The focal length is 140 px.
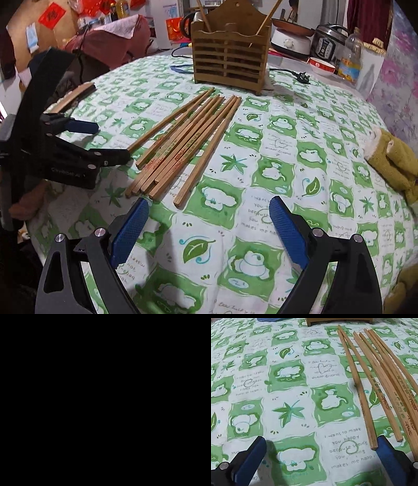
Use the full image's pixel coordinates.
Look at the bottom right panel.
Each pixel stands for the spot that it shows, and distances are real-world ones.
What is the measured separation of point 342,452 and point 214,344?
32.8 cm

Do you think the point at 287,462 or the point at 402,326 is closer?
the point at 287,462

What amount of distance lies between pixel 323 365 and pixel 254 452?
0.125 metres

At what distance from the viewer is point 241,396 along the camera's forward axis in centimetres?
14.3

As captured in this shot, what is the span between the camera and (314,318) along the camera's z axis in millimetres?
219

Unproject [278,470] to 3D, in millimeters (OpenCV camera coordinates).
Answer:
(-30, 57, 101)

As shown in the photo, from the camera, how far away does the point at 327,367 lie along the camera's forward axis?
0.533 ft

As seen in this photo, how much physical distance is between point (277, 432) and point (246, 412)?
4.3 cm

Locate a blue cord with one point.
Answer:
(271, 319)

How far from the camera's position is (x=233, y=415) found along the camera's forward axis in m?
0.130

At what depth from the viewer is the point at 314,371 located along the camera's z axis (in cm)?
15.9

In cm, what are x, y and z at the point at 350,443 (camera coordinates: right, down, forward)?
(3.1, 3.6, 11.2)

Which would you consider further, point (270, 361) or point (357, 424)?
point (270, 361)

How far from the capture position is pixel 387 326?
0.742 feet

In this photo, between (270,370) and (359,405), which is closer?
(359,405)

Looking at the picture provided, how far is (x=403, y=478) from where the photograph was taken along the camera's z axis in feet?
0.189

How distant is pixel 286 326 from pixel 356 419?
0.211 m

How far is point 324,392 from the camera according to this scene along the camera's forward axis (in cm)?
14.2
